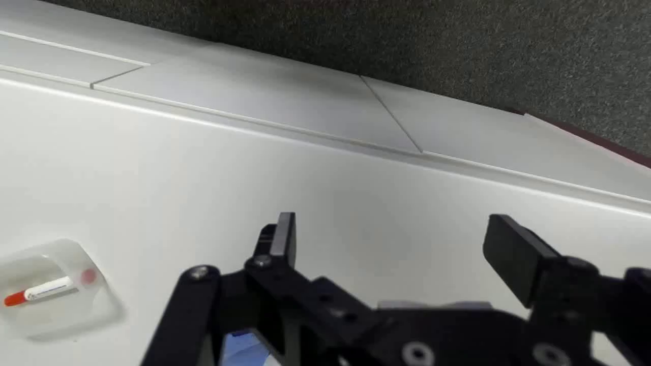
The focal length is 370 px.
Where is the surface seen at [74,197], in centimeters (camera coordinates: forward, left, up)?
(44.8, 30.4, -1.5)

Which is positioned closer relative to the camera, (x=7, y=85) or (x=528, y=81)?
(x=7, y=85)

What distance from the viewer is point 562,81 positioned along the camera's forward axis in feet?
4.366

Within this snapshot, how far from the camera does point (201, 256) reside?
19.46 inches

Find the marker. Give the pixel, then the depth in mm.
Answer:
(48, 289), 506 mm

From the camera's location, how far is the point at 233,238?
48.4cm

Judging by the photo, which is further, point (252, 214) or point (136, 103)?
point (252, 214)

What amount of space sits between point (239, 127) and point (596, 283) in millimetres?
376

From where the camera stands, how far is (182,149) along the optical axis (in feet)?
1.408

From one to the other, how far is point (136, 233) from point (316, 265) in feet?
0.773

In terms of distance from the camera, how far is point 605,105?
1.380 metres

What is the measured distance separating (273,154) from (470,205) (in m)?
0.259

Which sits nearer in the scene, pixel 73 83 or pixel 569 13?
pixel 73 83

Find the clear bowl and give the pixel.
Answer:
(97, 305)

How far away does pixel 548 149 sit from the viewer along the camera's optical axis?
0.696 meters

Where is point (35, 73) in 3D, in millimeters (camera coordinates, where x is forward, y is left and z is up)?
(411, 321, 123)

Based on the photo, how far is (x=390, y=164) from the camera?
1.486 feet

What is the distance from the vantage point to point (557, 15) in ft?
4.039

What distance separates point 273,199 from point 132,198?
6.70 inches
